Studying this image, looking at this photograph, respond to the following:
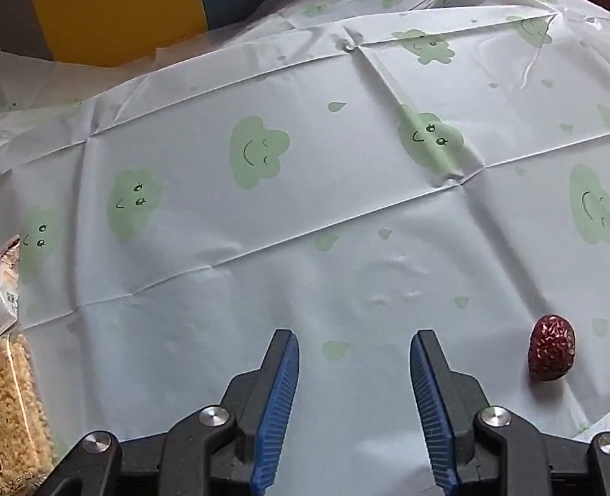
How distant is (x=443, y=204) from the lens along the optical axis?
0.23 meters

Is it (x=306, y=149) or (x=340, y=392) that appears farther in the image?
(x=306, y=149)

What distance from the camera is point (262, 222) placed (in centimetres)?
24.2

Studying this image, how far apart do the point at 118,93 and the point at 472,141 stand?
1.061 feet

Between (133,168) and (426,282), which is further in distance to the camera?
(133,168)

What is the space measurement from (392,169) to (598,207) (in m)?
0.14

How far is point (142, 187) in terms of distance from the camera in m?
0.27

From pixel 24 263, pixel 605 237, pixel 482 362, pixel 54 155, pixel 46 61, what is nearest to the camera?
pixel 482 362

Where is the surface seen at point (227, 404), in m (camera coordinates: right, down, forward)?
(-0.018, 0.036, 0.086)

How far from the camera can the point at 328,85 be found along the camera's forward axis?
30.0 centimetres

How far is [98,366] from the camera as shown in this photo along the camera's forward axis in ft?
0.68

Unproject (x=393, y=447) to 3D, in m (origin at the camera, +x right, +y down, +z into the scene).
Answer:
(0.038, 0.093, 0.165)

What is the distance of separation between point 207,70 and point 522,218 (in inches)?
11.54

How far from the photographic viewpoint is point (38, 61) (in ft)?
2.13

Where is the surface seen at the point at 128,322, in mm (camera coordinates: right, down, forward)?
(-106, 44, 219)

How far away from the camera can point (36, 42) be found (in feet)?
2.16

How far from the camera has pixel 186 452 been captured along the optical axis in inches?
2.68

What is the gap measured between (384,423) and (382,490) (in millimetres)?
33

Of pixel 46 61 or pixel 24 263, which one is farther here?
pixel 46 61

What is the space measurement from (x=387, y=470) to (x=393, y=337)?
0.221ft

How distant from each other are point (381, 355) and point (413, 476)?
0.06 m

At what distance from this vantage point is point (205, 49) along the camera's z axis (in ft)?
2.28

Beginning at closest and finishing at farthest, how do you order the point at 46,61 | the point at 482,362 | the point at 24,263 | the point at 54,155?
the point at 482,362, the point at 24,263, the point at 54,155, the point at 46,61
